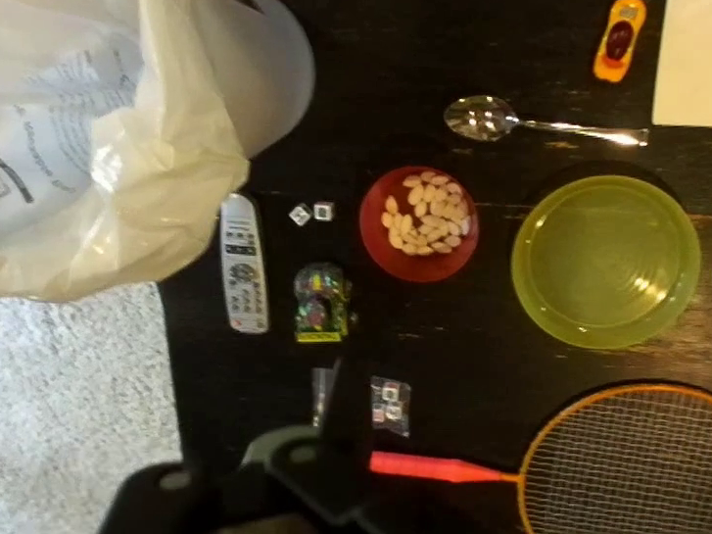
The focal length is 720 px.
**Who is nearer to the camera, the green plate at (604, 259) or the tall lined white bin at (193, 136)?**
The tall lined white bin

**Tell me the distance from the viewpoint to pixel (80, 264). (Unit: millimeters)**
Around 527mm

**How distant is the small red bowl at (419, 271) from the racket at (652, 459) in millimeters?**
Around 348mm

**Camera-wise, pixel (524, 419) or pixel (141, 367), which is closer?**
Pixel (524, 419)

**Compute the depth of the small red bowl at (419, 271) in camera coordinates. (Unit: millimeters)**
Around 779mm

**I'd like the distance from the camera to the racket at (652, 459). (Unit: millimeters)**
Around 791mm

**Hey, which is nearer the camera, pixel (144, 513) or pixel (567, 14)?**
Pixel (144, 513)

